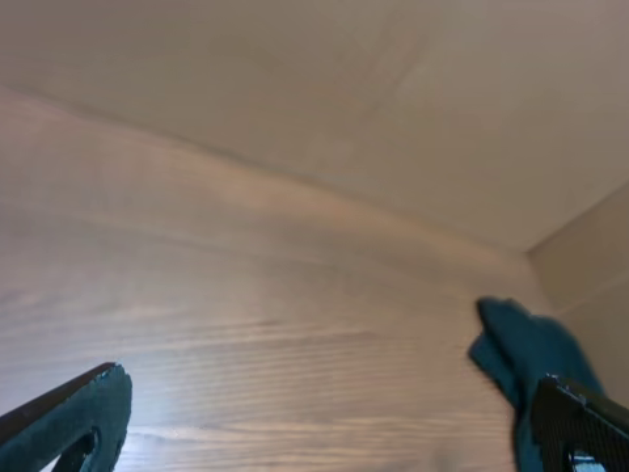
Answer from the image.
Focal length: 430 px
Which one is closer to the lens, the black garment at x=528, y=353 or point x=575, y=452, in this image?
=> Point x=575, y=452 is closest.
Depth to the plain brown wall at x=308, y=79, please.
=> Roughly 55.2 centimeters.
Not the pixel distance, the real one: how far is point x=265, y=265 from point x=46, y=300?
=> approx 25.0 centimeters
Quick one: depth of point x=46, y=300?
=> Its depth is about 40.4 centimeters.
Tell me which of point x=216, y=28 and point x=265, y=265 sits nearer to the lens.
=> Should be point x=216, y=28.
